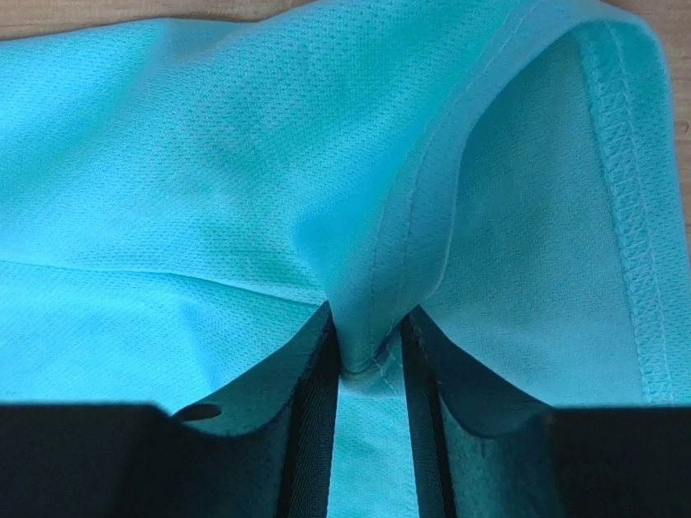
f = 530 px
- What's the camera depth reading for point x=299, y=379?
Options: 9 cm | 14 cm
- 9 cm
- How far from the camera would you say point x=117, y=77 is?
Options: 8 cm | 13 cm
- 13 cm
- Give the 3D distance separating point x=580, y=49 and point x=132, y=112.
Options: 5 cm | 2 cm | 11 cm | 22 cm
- 11 cm
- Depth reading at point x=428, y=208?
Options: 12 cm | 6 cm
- 12 cm
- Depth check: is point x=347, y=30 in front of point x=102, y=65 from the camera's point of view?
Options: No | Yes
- Yes
